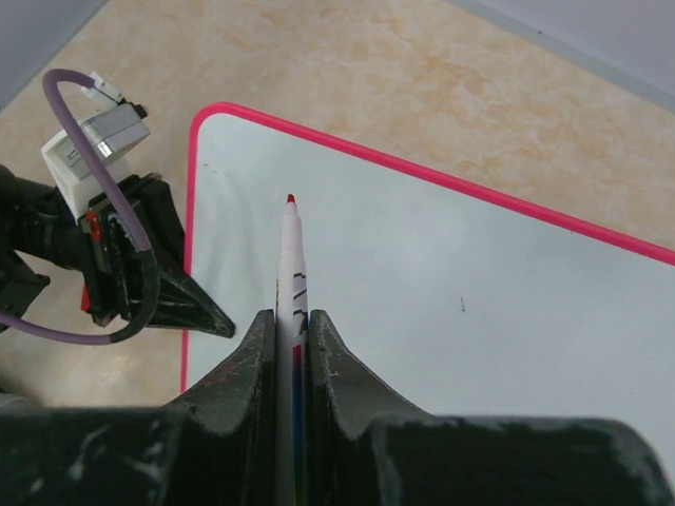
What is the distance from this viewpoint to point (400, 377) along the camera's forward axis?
32.3cm

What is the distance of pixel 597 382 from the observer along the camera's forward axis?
0.28 metres

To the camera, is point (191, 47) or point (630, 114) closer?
point (630, 114)

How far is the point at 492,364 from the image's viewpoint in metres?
0.30

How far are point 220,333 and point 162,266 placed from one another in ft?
0.22

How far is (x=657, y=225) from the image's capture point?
47.3 centimetres

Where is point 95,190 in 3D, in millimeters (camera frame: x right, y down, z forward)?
(-157, -41, 286)

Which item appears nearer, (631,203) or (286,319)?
(286,319)

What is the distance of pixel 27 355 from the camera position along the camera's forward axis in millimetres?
459

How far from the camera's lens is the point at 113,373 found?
0.45m

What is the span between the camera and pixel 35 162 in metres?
0.53

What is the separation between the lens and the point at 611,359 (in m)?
0.27

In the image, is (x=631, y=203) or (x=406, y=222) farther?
(x=631, y=203)

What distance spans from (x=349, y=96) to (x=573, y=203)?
0.878 feet

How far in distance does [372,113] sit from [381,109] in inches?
0.43

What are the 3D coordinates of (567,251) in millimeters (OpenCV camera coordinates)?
(120, -1, 245)

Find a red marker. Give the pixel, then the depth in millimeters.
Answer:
[291,254], 157 millimeters

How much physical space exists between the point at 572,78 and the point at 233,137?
0.44 meters
